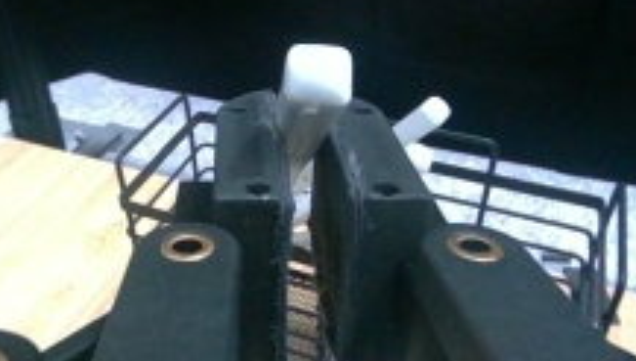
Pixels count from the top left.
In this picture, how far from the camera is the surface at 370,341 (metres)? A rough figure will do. 0.09 m.
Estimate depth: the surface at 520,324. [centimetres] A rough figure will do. 7 cm.
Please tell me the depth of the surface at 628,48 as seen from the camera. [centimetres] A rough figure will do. 113 cm.
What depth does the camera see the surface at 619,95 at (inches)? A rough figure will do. 46 in.
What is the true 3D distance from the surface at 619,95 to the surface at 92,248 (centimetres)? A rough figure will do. 102 cm.
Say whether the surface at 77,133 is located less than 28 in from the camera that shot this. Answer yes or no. No.
